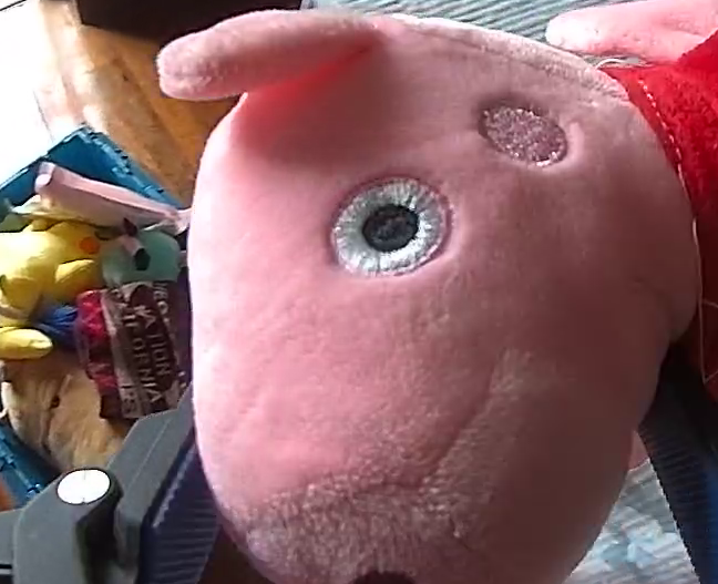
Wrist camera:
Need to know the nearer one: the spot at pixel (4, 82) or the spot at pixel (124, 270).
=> spot at pixel (124, 270)
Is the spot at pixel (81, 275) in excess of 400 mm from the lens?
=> yes
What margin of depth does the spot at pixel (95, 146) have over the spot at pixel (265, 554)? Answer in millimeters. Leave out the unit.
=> 903
